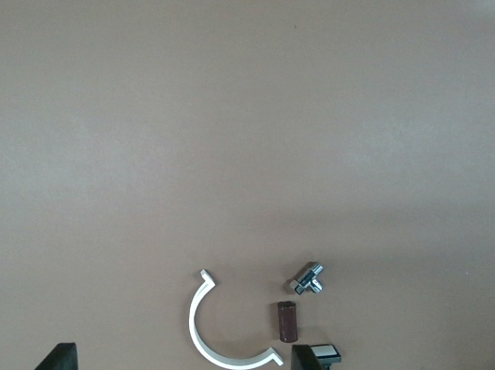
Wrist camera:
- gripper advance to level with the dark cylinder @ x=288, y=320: 40.2 cm.
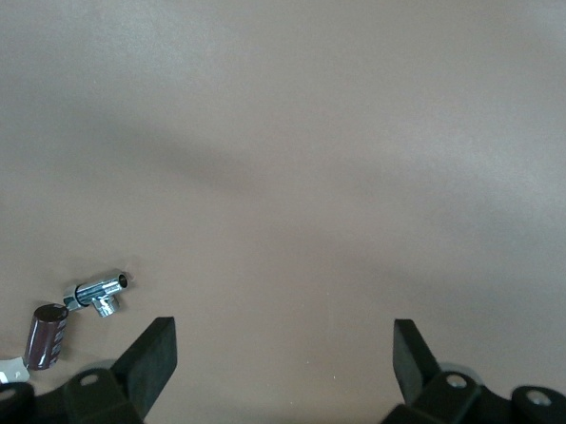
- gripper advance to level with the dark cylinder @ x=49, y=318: 19.6 cm.
